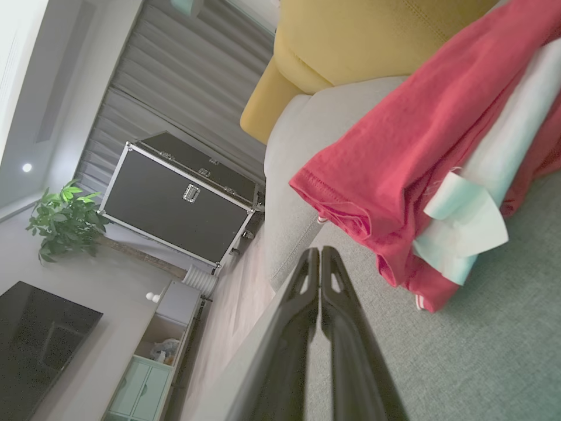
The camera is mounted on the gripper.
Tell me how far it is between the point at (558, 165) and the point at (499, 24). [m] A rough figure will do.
0.09

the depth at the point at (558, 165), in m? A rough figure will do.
0.14

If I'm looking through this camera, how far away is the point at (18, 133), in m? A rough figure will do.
2.95

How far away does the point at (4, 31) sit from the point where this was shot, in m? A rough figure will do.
2.30

